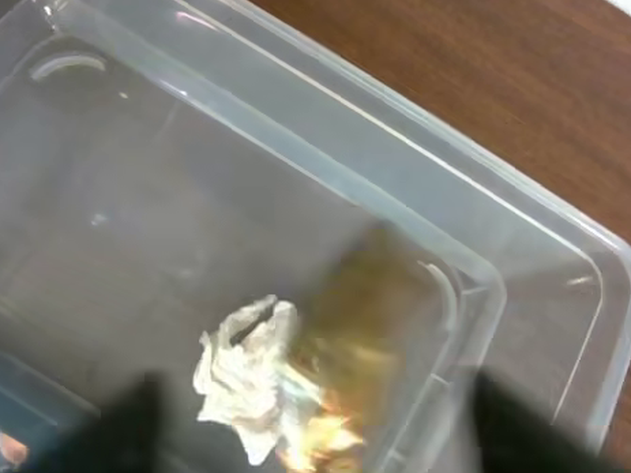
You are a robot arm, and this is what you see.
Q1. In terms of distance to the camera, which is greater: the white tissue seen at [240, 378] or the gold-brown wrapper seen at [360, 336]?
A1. the gold-brown wrapper

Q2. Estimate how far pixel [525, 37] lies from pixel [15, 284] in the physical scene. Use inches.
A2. 13.8 inches

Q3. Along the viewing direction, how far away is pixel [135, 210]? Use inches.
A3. 9.8 inches

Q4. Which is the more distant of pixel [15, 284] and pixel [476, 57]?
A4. pixel [476, 57]

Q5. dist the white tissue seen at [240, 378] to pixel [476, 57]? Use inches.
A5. 9.8 inches

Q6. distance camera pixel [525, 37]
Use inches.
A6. 11.8 inches

